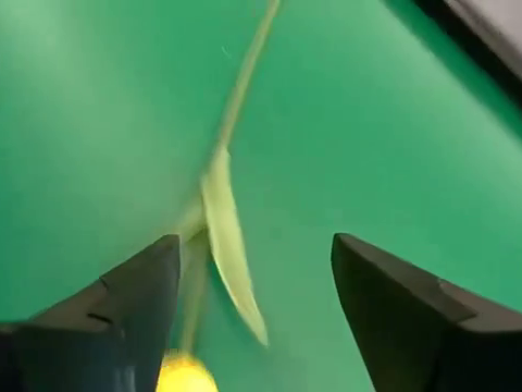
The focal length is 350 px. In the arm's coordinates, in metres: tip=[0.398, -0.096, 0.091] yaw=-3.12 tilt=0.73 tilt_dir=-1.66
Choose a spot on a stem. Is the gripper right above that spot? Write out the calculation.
Stem: pixel (248, 284)
Where the gripper would land: (222, 287)
Gap right in the picture ≈ 0.015 m
Gap up in the picture ≈ 0.002 m
Picture right, in the arm's axes = (cos(yaw), sin(yaw)) = (cos(-3.12), sin(-3.12)) = (-1.000, -0.022)
Picture up, in the arm's axes = (-sin(yaw), cos(yaw)) = (0.022, -1.000)
Move = gap right × picture right + gap up × picture up = 0.015 × (-1.000, -0.022) + 0.002 × (0.022, -1.000) = (-0.015, -0.002) m
Goal = tip + move = (0.398, -0.096) + (-0.015, -0.002) = (0.383, -0.098) m
Distance to move = √((-0.015)² + (-0.002)²) = 0.015 m
Lined up (within 0.02 m)? 0.015 < 0.02, so yes
